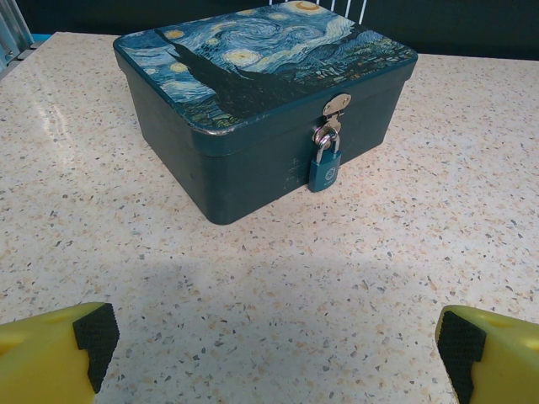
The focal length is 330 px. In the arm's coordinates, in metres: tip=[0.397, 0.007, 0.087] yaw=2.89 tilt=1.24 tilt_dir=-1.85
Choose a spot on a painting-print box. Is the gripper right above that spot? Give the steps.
Painting-print box: pixel (231, 88)
Spot straight below the gripper: (262, 392)
Offset right in the image ≈ -0.024 m
Offset up in the image ≈ 0.131 m
Image right, in the arm's axes = (cos(yaw), sin(yaw)) = (cos(2.89), sin(2.89)) = (-0.969, 0.249)
Image up, in the arm's axes = (-sin(yaw), cos(yaw)) = (-0.249, -0.969)
Move = offset right · image right + offset up · image up = -0.024 · (-0.969, 0.249) + 0.131 · (-0.249, -0.969) = (-0.009, -0.133) m
Goal = tip + move = (0.397, 0.007) + (-0.009, -0.133) = (0.388, -0.126) m
Distance to move = √((-0.009)² + (-0.133)²) = 0.133 m
Lined up (within 0.02 m)? 0.133 ≥ 0.02, so no
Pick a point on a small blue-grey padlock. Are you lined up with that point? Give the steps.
Small blue-grey padlock: pixel (324, 166)
Spot straight below the gripper: (262, 392)
Offset right in the image ≈ 0.036 m
Offset up in the image ≈ 0.129 m
Image right, in the arm's axes = (cos(yaw), sin(yaw)) = (cos(2.89), sin(2.89)) = (-0.969, 0.249)
Image up, in the arm's axes = (-sin(yaw), cos(yaw)) = (-0.249, -0.969)
Move = offset right · image right + offset up · image up = 0.036 · (-0.969, 0.249) + 0.129 · (-0.249, -0.969) = (-0.067, -0.116) m
Goal = tip + move = (0.397, 0.007) + (-0.067, -0.116) = (0.330, -0.109) m
Distance to move = √((-0.067)² + (-0.116)²) = 0.134 m
Lined up (within 0.02 m)? 0.134 ≥ 0.02, so no
